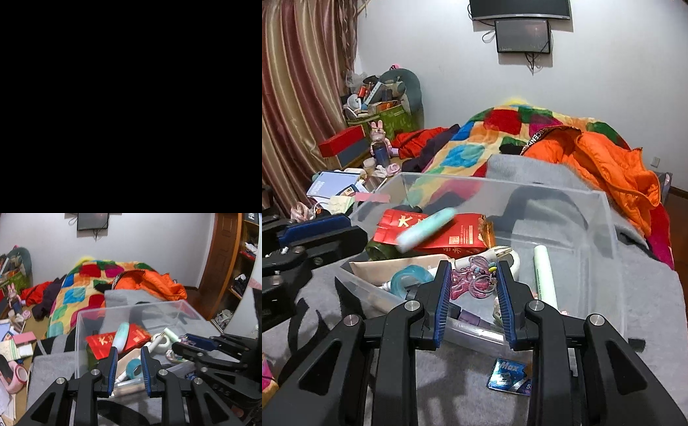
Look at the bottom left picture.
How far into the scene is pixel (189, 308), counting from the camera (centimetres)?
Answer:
26.1 centimetres
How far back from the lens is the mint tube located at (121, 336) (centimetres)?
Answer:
21.5 centimetres
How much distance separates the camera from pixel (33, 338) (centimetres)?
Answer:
50.0 centimetres
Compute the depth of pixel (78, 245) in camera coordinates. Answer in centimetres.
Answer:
122.9 centimetres
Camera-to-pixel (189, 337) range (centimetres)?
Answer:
16.5 centimetres
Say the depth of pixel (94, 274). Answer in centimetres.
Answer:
71.7 centimetres
